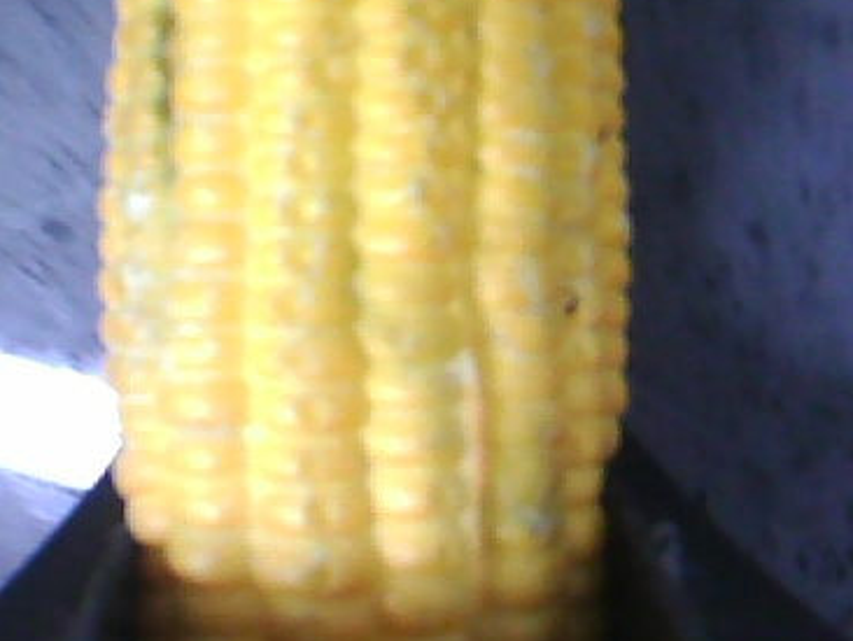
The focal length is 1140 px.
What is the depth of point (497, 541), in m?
0.087
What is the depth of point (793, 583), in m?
0.142
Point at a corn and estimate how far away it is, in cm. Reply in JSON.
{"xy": [367, 196], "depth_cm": 8.7}
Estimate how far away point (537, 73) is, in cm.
9.1
